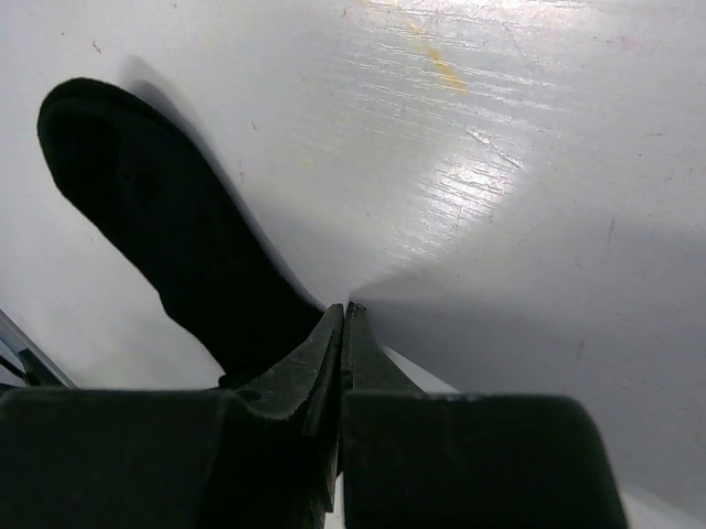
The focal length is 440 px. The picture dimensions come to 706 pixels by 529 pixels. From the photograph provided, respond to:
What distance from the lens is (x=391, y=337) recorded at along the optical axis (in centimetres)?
14.5

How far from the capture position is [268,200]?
156mm

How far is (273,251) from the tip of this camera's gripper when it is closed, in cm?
4.0

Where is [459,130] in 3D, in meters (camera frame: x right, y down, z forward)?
(0.023, -0.032, 0.104)

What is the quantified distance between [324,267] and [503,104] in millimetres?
80

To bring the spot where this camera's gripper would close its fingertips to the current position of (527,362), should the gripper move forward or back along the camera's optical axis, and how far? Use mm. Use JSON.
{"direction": "back", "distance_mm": 32}

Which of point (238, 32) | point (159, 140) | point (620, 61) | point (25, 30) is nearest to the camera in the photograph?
point (620, 61)

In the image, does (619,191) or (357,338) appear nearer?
(619,191)

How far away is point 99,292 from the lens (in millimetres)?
305

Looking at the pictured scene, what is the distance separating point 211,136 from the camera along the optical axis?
16.1cm

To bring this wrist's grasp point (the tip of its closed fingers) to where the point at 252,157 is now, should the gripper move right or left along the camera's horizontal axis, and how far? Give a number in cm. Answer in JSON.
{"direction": "left", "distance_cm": 3.3}

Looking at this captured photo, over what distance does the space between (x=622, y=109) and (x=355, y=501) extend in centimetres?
8.7

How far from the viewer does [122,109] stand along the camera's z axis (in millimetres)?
165

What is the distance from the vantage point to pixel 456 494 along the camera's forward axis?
29 millimetres

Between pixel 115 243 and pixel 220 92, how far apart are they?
0.108 meters

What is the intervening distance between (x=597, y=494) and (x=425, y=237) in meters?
0.095

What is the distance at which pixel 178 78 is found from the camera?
0.160 meters

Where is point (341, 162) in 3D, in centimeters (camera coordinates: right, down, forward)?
(-0.6, -3.0, 12.9)

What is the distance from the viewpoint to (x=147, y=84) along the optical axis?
6.79 inches

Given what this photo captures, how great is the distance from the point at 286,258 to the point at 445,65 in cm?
9.0

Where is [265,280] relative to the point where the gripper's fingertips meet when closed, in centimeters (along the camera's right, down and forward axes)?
(-3.2, -1.1, 1.7)

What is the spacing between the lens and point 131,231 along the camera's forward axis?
0.200 m

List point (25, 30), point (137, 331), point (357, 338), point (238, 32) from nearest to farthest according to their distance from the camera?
1. point (357, 338)
2. point (238, 32)
3. point (25, 30)
4. point (137, 331)

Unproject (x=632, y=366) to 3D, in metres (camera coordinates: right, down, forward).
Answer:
(0.063, 0.024, 0.101)

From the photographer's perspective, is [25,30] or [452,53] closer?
[452,53]

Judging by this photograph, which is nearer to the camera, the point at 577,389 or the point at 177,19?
the point at 577,389
